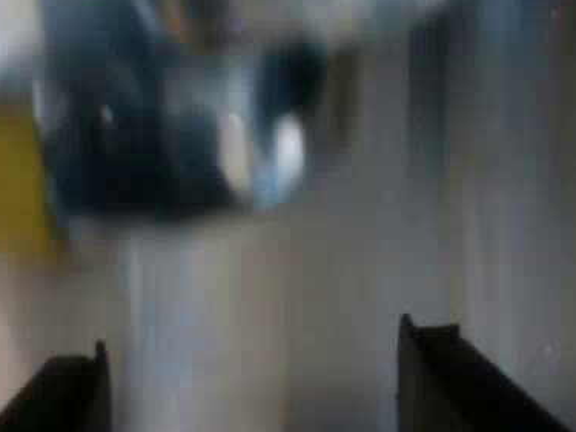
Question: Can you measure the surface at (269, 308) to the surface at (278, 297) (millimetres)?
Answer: ~3 millimetres

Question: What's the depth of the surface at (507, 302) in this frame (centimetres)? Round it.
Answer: Looks like 20 centimetres.

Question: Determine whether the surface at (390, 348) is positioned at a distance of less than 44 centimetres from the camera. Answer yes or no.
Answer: Yes

